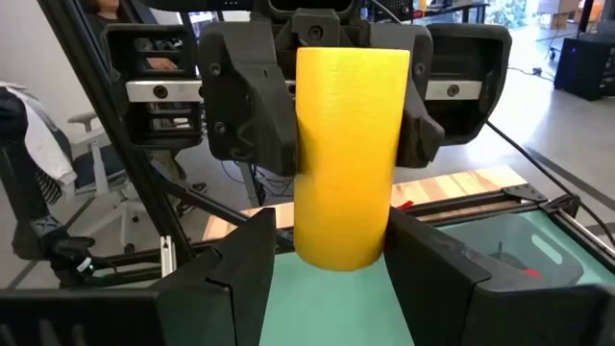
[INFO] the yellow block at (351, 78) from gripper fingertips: 55 millimetres
